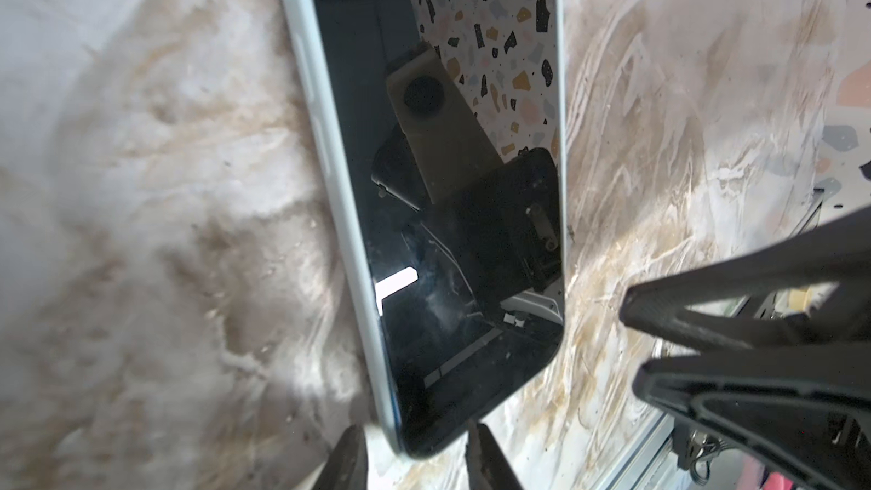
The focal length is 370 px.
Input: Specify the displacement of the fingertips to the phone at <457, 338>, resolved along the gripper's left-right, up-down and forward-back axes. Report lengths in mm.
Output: right 12 mm, up 16 mm, forward 21 mm
